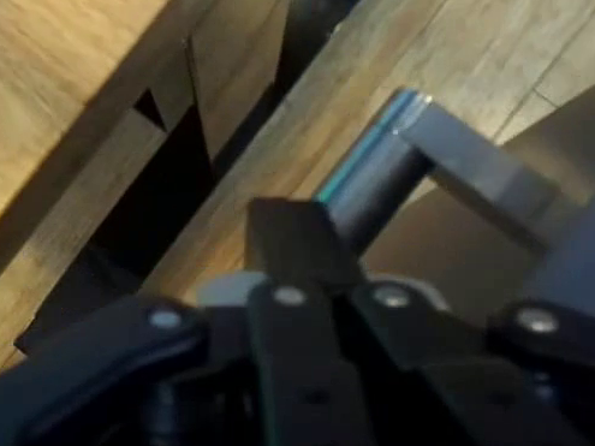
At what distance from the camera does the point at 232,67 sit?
569 mm

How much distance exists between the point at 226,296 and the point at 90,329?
0.035 metres

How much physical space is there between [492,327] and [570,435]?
0.033 m

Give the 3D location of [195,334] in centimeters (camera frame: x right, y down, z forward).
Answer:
(-1.4, 1.5, 12.0)

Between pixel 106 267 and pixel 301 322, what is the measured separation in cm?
76.4

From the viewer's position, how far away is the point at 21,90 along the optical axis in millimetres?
272

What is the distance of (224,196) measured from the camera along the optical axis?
3.382 feet

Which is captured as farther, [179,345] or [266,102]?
[266,102]

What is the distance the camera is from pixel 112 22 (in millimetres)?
276

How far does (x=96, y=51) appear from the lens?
0.901 feet

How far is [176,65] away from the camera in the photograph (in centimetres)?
47.3

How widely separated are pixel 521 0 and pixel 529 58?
70mm

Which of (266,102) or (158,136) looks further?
(158,136)

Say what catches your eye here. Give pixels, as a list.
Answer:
- handle (376, 164)

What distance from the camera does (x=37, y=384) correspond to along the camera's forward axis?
103mm

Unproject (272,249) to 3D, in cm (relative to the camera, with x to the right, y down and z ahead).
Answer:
(-0.4, 0.4, 14.9)

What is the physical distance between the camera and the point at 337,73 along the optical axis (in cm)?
106.1
